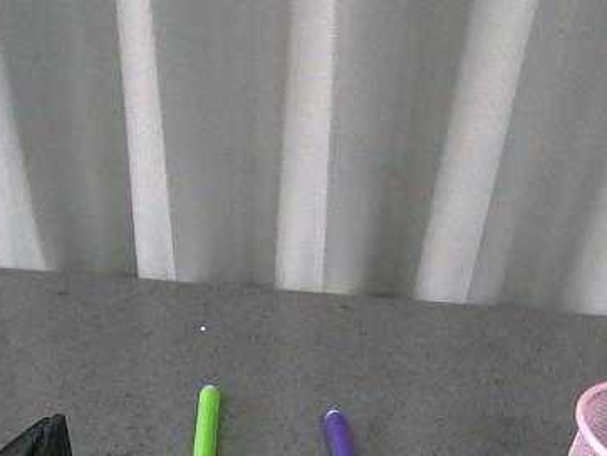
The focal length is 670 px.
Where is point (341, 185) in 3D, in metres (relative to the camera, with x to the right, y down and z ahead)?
(0.034, -0.038, 0.625)

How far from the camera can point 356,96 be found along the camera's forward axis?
23.27 inches

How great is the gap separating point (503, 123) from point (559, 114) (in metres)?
0.066

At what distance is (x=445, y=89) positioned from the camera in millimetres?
609

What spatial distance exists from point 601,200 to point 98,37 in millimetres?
493

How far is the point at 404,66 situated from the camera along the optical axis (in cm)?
60.1

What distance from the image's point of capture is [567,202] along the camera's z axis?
2.208 feet

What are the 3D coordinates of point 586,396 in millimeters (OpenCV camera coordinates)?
(172, 103, 406)

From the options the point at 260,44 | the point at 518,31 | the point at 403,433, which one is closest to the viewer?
the point at 403,433

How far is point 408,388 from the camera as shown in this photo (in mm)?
553

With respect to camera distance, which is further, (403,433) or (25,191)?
(25,191)

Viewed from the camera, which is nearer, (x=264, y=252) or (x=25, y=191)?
(x=25, y=191)

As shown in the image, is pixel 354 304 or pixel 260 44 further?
pixel 354 304

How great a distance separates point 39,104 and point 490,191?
0.422 meters

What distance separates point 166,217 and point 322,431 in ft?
0.869

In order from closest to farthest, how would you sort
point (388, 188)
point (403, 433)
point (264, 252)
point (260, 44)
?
1. point (403, 433)
2. point (260, 44)
3. point (388, 188)
4. point (264, 252)

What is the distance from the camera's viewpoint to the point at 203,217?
66.2 centimetres

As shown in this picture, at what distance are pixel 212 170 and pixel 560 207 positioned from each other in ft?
1.126

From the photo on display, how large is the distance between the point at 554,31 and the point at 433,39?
9.6 centimetres

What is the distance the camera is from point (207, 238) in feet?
2.221

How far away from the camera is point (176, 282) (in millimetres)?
688

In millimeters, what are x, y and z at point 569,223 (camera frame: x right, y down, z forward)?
(265, -3, 684)

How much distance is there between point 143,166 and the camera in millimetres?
628
